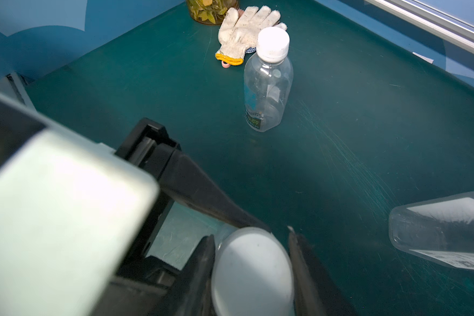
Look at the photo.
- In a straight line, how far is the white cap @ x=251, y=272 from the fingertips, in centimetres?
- 1.2 cm
